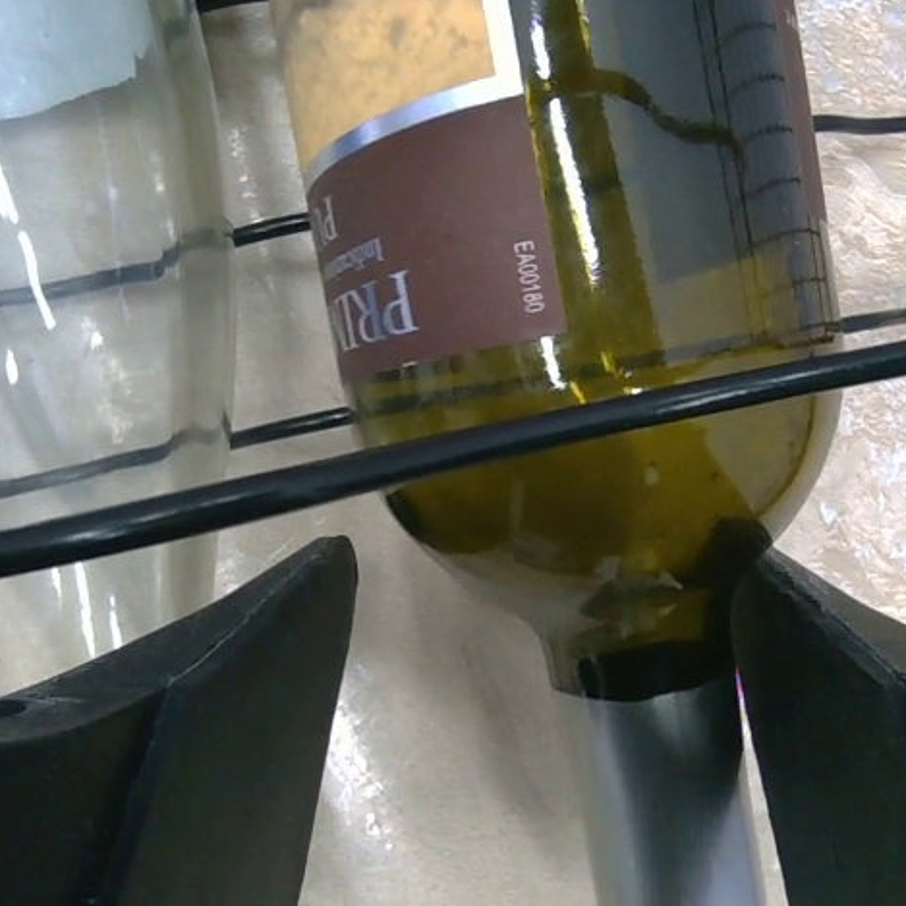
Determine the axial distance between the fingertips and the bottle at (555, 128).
approximately 0.5 in
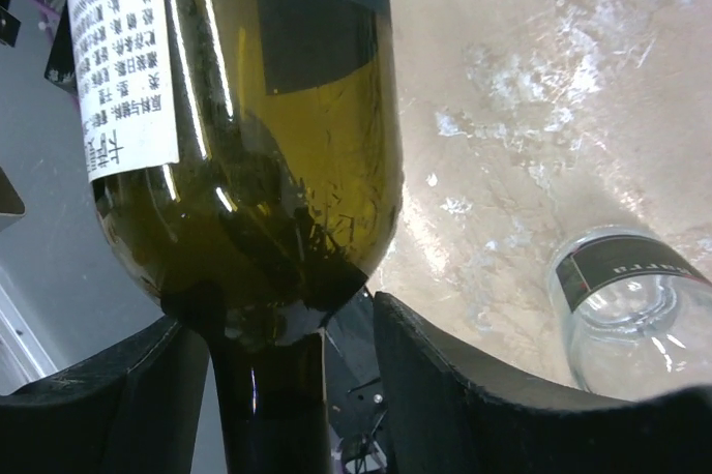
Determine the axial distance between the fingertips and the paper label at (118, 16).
approximately 0.6 in
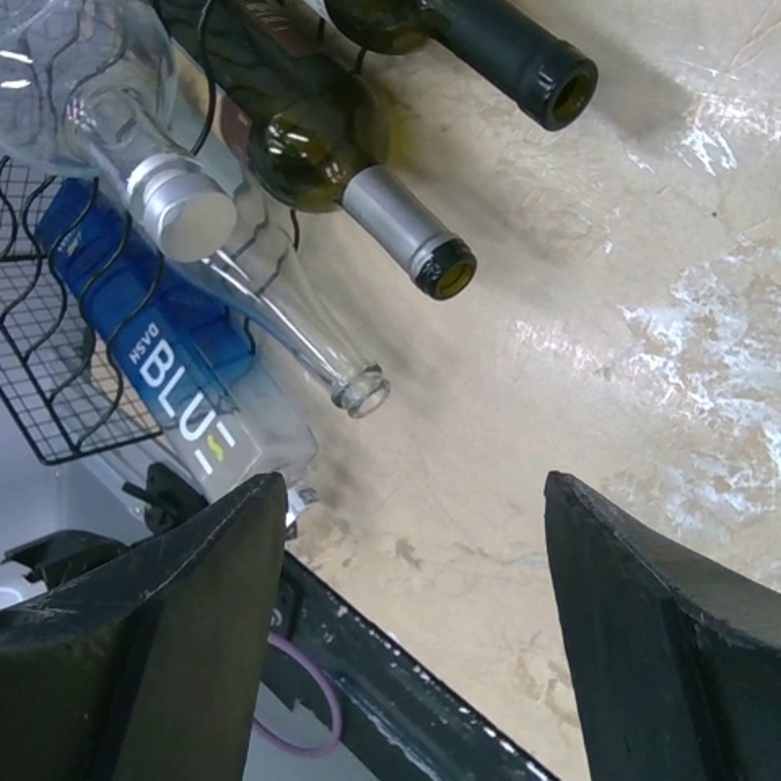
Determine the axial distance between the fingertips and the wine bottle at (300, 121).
approximately 9.8 in
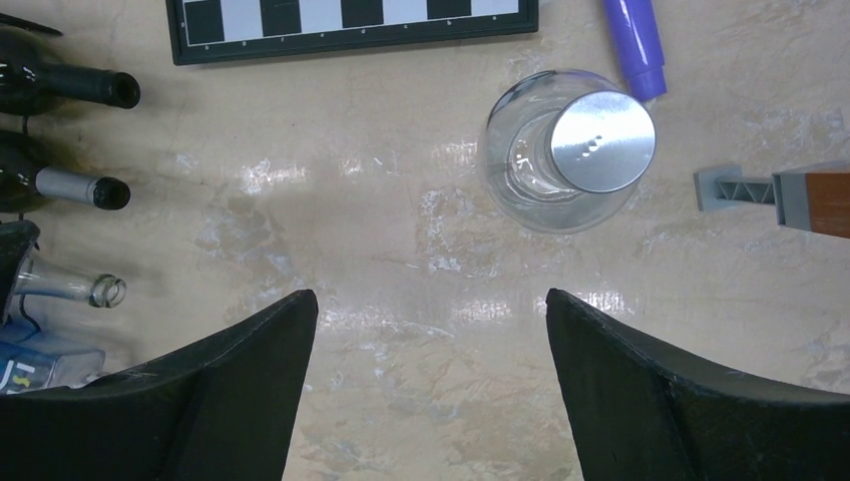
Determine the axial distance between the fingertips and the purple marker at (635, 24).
approximately 9.9 in
